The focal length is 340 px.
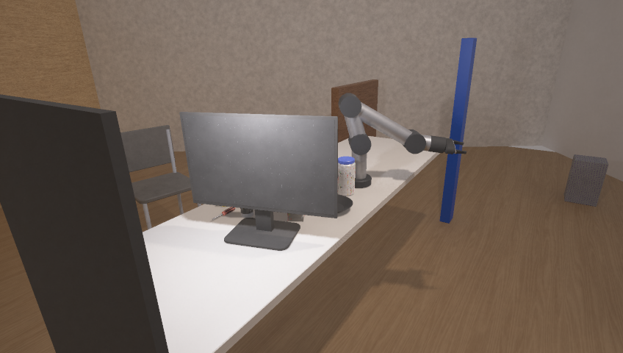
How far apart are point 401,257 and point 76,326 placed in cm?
201.9

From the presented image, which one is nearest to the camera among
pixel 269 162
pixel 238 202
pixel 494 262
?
pixel 269 162

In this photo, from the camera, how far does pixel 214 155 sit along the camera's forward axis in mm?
1094

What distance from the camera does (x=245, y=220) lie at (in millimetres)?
1223

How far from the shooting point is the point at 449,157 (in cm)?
269.8

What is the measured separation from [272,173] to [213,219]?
0.339 meters

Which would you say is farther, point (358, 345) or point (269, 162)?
point (358, 345)

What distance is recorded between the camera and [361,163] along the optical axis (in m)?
1.489

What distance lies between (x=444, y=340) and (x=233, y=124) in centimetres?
150.5

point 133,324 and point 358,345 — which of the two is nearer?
point 133,324

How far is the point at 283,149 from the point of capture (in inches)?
40.22

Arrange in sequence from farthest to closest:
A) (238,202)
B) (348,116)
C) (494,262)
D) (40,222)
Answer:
(494,262) > (348,116) > (238,202) > (40,222)

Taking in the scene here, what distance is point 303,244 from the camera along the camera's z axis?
3.566ft

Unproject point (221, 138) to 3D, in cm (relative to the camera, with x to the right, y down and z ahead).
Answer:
(-27.8, -11.7, 106.7)

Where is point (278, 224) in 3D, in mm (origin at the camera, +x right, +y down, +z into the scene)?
(-116, 166, 1192)

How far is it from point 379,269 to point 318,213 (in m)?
1.401

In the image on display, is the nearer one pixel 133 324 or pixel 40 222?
pixel 133 324

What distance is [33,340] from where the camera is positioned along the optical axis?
1.793m

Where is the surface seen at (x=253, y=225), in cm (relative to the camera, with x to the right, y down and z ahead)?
(-20.2, 16.9, 119.1)

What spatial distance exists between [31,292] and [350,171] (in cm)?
218.9

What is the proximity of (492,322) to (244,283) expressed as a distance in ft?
5.098

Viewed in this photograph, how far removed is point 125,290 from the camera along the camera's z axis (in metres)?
0.568

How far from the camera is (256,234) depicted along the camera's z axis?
113.0cm
